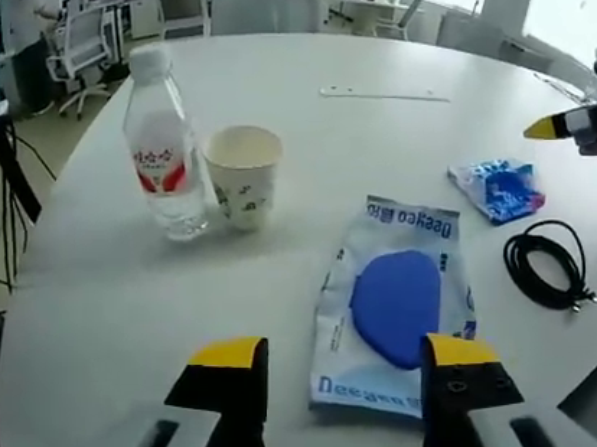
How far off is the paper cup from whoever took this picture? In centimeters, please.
27cm

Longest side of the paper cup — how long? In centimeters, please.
9cm

